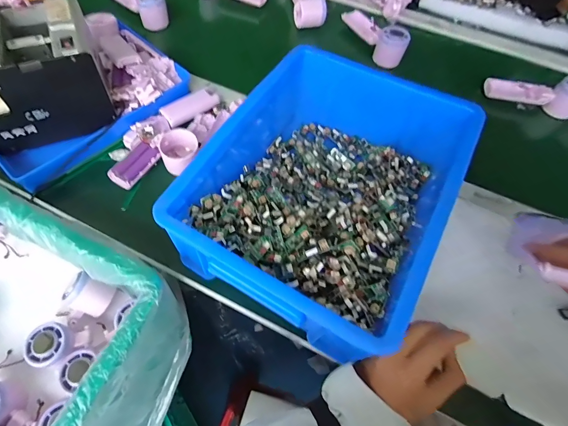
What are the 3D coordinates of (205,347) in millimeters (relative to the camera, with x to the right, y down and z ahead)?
(-251, 426, 1013)

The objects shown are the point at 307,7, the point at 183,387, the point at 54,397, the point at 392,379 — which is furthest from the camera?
the point at 183,387

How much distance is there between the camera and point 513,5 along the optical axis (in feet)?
2.456

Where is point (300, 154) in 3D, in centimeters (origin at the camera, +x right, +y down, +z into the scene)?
(2.4, -9.2, 51.4)

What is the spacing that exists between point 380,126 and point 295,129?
0.427 feet

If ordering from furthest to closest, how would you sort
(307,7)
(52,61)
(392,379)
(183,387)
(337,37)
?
(183,387)
(337,37)
(307,7)
(52,61)
(392,379)

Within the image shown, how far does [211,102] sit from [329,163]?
9.05 inches

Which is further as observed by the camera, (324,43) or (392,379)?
(324,43)

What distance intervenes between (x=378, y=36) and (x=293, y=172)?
372mm

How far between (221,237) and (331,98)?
30.2 cm

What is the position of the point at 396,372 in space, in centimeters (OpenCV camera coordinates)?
(10.7, 15.3, 32.7)

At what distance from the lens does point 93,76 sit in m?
0.415

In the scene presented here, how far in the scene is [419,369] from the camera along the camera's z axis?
12.99 inches

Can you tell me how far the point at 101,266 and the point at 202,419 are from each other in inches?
31.41

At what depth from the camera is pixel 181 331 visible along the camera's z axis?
475 millimetres

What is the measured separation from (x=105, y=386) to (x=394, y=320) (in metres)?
0.277

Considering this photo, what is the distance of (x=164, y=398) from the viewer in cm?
48.4

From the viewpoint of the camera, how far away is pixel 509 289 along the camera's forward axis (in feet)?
1.531

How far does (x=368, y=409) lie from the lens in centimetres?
33.8

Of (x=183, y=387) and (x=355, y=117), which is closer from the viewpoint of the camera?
(x=355, y=117)

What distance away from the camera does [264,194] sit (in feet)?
1.304

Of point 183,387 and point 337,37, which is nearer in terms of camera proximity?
point 337,37

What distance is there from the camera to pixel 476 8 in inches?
29.72
